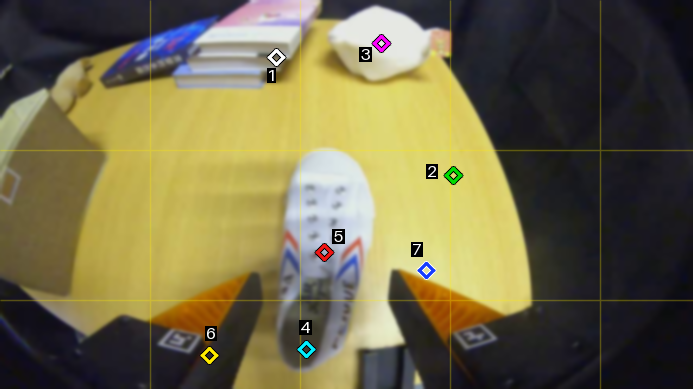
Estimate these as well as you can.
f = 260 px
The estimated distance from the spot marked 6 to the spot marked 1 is 15.5 inches.
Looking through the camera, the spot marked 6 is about 2.5 inches away.
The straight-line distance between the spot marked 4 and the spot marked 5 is 3.8 inches.
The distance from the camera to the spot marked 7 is 10.1 inches.
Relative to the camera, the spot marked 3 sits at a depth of 12.8 inches.
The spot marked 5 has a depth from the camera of 8.5 inches.
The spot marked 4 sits 6.6 inches from the camera.
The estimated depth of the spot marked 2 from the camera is 12.5 inches.
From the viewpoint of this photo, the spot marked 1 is 12.5 inches away.
